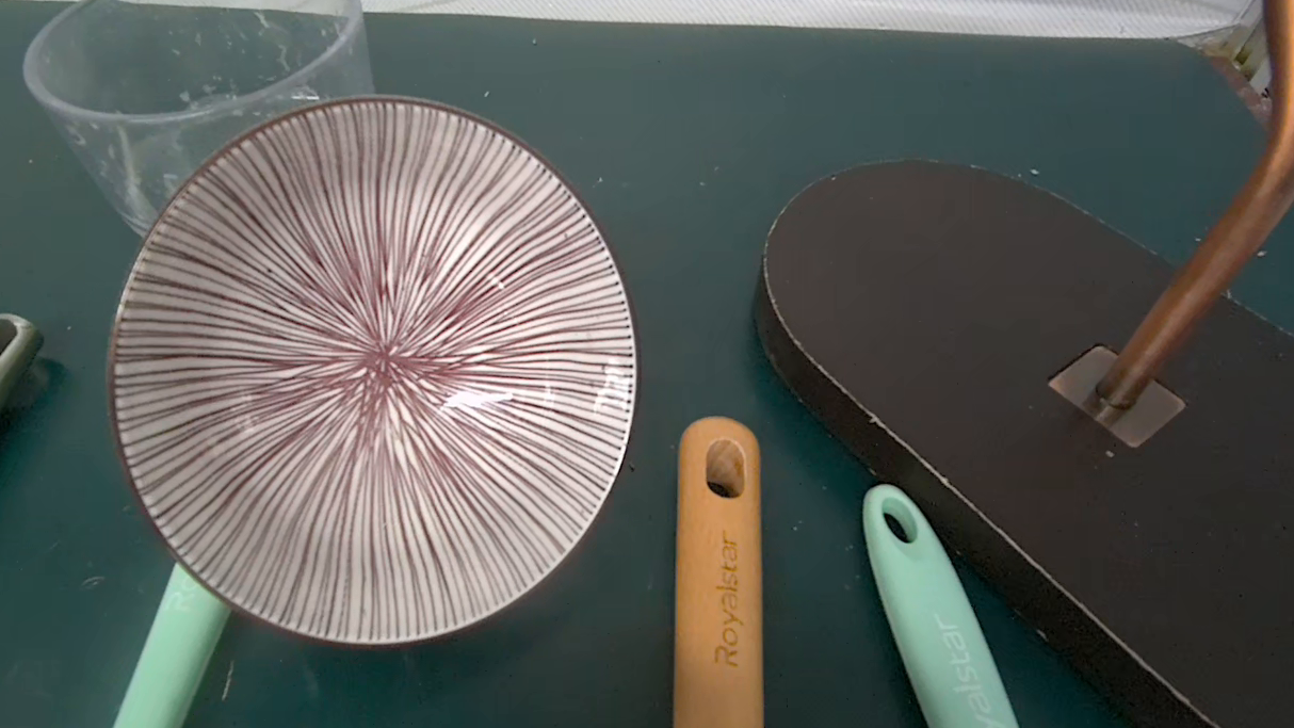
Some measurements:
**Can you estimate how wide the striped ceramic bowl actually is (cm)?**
That'd be about 11.6 centimeters.

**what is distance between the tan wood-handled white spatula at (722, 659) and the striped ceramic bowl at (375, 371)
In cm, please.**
Roughly 10.3 centimeters in a straight line.

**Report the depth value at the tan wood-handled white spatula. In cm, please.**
16.3 centimeters from the camera.

